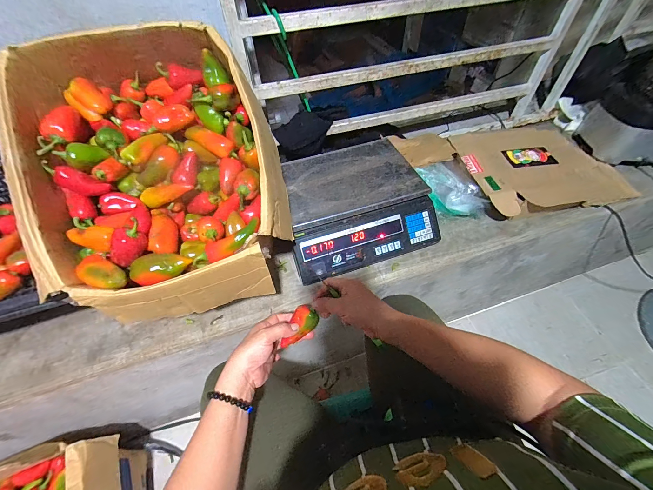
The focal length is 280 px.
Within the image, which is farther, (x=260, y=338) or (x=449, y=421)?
(x=449, y=421)

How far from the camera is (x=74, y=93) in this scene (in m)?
0.434

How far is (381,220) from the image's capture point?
2.076 ft

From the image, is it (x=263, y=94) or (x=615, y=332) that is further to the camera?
(x=615, y=332)

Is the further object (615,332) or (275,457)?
(615,332)

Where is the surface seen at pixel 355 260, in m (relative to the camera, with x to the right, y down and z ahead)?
(0.064, 0.033, 0.623)

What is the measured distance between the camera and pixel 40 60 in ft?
1.299

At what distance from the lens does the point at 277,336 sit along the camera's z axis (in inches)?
15.53

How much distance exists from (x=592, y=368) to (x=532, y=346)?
182 mm

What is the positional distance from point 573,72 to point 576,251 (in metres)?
0.579

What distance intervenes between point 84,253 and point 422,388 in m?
0.570

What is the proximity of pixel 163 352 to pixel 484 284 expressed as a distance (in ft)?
2.811

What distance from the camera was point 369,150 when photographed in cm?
74.0

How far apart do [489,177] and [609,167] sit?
1.419ft

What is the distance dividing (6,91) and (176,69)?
0.216 metres

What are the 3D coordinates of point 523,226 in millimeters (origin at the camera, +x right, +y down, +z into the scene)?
(508, -49, 728)

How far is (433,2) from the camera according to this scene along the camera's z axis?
61.3 centimetres

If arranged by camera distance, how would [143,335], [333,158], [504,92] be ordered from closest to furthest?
[143,335] < [333,158] < [504,92]

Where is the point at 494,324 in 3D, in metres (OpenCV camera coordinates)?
(0.625, 0.293, 1.052)

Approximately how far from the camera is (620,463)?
207mm

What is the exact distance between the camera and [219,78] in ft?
1.537

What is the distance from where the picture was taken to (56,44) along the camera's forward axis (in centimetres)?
39.5

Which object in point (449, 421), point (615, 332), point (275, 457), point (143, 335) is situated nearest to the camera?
point (275, 457)
